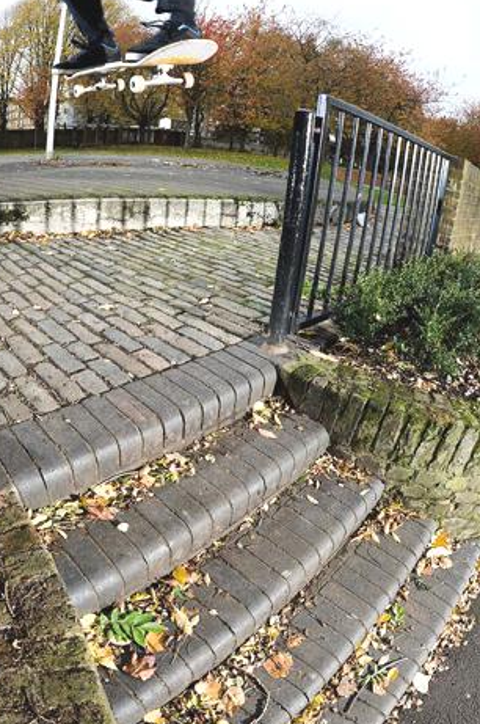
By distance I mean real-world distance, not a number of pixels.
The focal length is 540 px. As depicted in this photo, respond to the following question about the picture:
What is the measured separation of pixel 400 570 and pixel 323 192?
974cm

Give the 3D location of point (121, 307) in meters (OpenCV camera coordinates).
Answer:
(-0.94, -0.44, 4.19)

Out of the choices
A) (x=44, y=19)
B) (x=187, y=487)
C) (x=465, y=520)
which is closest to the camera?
(x=187, y=487)

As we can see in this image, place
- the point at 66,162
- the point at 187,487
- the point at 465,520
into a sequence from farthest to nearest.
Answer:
the point at 66,162 → the point at 465,520 → the point at 187,487

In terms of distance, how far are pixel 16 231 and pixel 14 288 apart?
2.27m

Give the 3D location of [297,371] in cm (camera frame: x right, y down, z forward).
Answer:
(35, 5, 337)

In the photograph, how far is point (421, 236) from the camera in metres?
5.79

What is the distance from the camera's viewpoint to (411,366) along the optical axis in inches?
139

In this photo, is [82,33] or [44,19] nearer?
[82,33]

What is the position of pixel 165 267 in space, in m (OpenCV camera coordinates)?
(-0.77, -0.97, 5.47)

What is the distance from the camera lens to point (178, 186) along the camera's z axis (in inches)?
380

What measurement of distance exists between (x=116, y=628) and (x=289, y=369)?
1.77 m

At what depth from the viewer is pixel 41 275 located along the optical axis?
4.88 meters

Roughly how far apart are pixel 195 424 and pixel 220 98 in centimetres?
2755

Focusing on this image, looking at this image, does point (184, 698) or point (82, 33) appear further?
point (82, 33)

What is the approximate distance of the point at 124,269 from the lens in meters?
5.27

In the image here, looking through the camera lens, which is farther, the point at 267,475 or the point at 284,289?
the point at 284,289

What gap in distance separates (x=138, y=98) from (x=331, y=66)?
10.3m

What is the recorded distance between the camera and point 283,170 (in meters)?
19.6

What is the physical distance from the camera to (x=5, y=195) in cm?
654

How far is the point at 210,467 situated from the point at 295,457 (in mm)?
521

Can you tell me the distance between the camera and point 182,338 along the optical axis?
370 cm

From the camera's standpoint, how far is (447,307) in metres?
3.89
